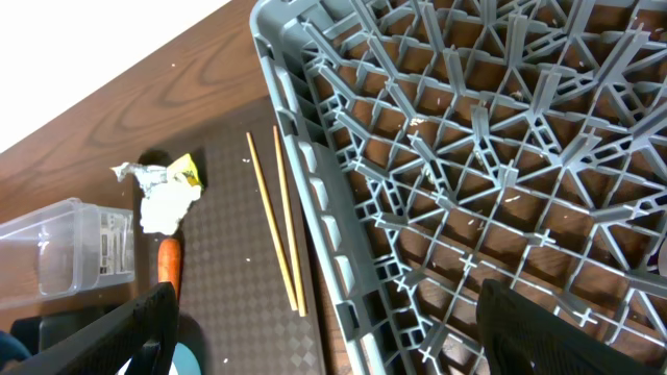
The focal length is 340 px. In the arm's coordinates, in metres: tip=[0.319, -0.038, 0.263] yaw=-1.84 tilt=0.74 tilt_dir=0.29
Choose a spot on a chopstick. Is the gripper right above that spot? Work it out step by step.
Chopstick: pixel (299, 302)
Where the gripper would land: (448, 265)
Error right in the image ≈ -0.167 m
Error up in the image ≈ -0.047 m
Image right, in the arm's axes = (cos(yaw), sin(yaw)) = (cos(-1.84), sin(-1.84)) = (-0.266, -0.964)
Image up, in the arm's axes = (-sin(yaw), cos(yaw)) = (0.964, -0.266)
Move = error right · image right + error up · image up = -0.167 · (-0.266, -0.964) + (-0.047) · (0.964, -0.266) = (-0.001, 0.173) m
New position = tip + move = (0.319, -0.038) + (-0.001, 0.173) = (0.318, 0.135) m
Length of the move = √((-0.001)² + 0.173²) = 0.173 m
Lined up (within 0.02 m)? 0.173 ≥ 0.02, so no
